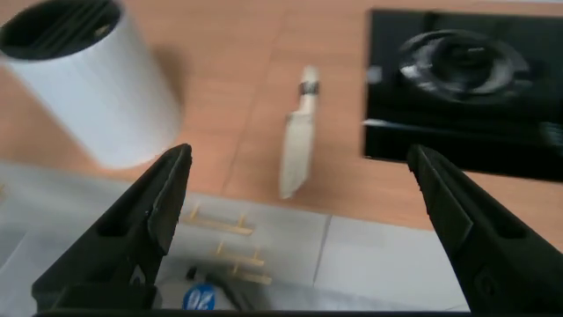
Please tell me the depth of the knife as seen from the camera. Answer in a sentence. The camera's distance to the knife comes out to 452 mm.
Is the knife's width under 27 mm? no
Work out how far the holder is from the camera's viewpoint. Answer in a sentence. In camera coordinates, the holder has a depth of 335 mm.
